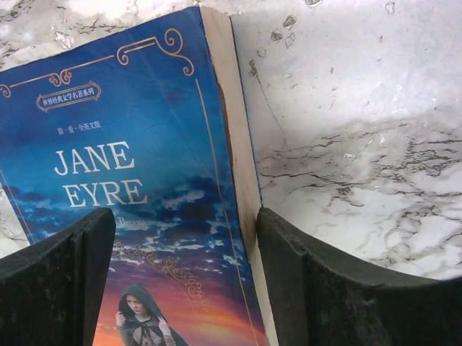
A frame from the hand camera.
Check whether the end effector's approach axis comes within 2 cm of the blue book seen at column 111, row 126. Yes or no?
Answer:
no
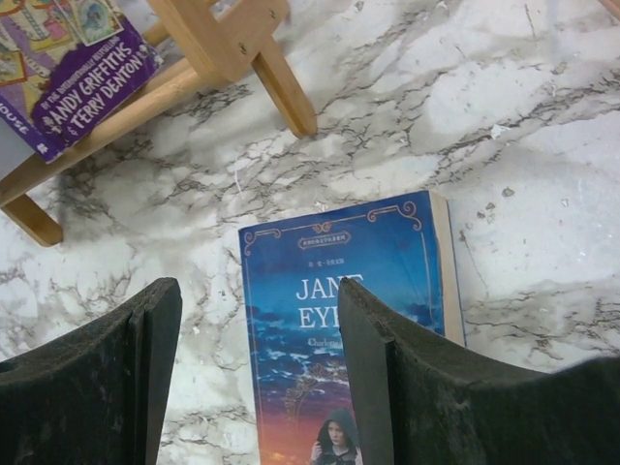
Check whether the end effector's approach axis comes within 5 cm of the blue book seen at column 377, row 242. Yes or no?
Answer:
no
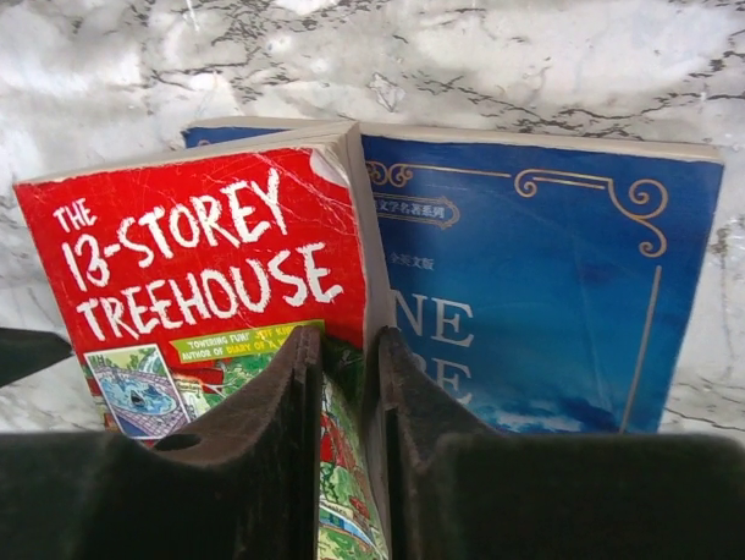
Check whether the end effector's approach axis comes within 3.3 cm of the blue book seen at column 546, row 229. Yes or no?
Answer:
no
